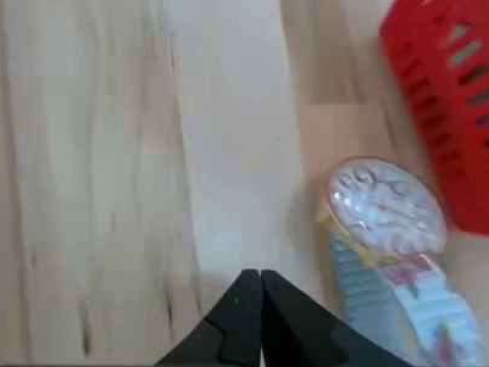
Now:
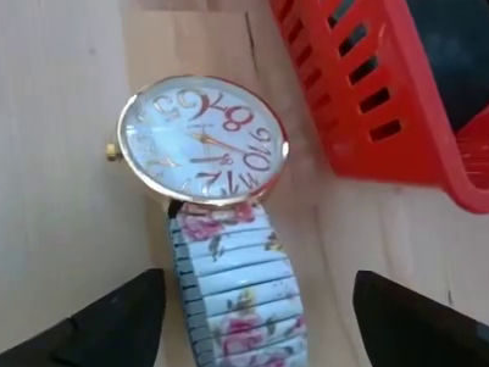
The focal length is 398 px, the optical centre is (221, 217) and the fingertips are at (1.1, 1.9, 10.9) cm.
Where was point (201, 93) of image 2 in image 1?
[371, 171]
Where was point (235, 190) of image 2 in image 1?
[413, 247]
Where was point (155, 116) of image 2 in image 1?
[343, 189]
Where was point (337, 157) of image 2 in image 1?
[464, 216]
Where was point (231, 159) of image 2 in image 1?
[404, 222]
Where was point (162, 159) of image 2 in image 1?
[357, 222]
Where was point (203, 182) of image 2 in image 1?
[390, 240]
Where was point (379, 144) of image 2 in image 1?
out of view
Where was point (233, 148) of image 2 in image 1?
[403, 214]
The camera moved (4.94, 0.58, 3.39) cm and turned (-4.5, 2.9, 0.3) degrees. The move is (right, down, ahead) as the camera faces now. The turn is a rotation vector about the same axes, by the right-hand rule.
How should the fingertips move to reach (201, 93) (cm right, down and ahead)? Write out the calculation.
In image 1: (371, 171)
Lens distortion: small
Corrected for the turn = (371, 171) rotated by (4.5, -2.9, -0.3) degrees = (350, 139)
Disparity in x = 350 - 201 = 149 px
Pixels from centre = 350 - 221 = 129 px
Depth = (focal length * move right - pixels from centre * move ahead) / disparity = (398 * 4.94 - 129 * 3.39) / 149 = (1966.12 - 437.31) / 149 = 1528.81 / 149 = 10.3 cm
Right of the camera = (x - centre x) * depth / focal length = (201 - 221) * 10.3 / 398 = -0.5 cm
Down from the camera = (y - centre y) * depth / focal length = (93 - 217) * 10.3 / 398 = -3.2 cm
From the fingertips = (right, down, depth) - fingertips = (-0.5, -3.2, 10.3) - (1.1, 1.9, 10.9) = (-1.6, -5.1, -0.6) cm
Would closing now pinch that exact spot? no
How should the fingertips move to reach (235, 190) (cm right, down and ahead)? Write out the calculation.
In image 1: (413, 247)
Lens distortion: small
Corrected for the turn = (413, 247) rotated by (4.5, -2.9, -0.3) degrees = (388, 214)
Disparity in x = 388 - 235 = 153 px
Pixels from centre = 388 - 221 = 167 px
Depth = (focal length * move right - pixels from centre * move ahead) / disparity = (398 * 4.94 - 167 * 3.39) / 153 = (1966.12 - 566.13) / 153 = 1399.99 / 153 = 9.2 cm
Right of the camera = (x - centre x) * depth / focal length = (235 - 221) * 9.2 / 398 = 0.3 cm
Down from the camera = (y - centre y) * depth / focal length = (190 - 217) * 9.2 / 398 = -0.6 cm
From the fingertips = (right, down, depth) - fingertips = (0.3, -0.6, 9.2) - (1.1, 1.9, 10.9) = (-0.8, -2.5, -1.7) cm
Would closing now pinch that exact spot? no
